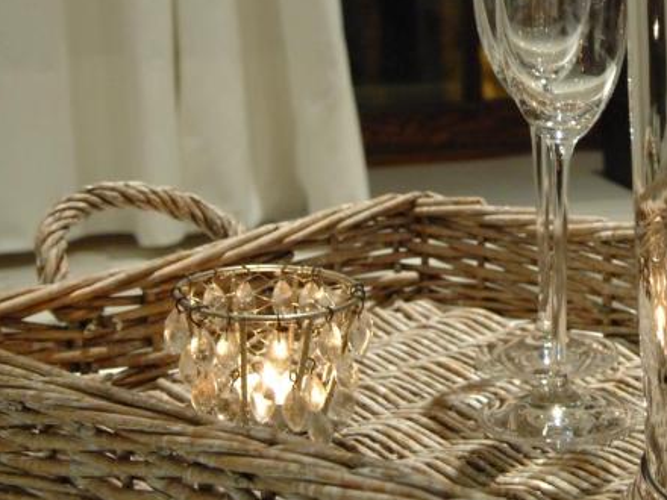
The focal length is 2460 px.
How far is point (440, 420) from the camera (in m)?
0.957
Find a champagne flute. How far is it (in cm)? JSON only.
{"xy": [558, 78], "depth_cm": 92.7}
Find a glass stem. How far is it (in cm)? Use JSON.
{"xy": [557, 252], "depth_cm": 96.7}
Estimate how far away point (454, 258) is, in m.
1.100
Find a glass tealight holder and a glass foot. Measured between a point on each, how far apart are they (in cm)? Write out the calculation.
Glass tealight holder: pixel (270, 344), depth ≈ 89.6 cm
Glass foot: pixel (558, 418), depth ≈ 94.0 cm
Offset across the image ≈ 11.0 cm
Depth offset = 94.0 − 89.6 = 4.4 cm
Distance = √(offset across the image² + depth offset²) = √(11.0² + 4.4²) = 11.8 cm
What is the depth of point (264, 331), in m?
0.893
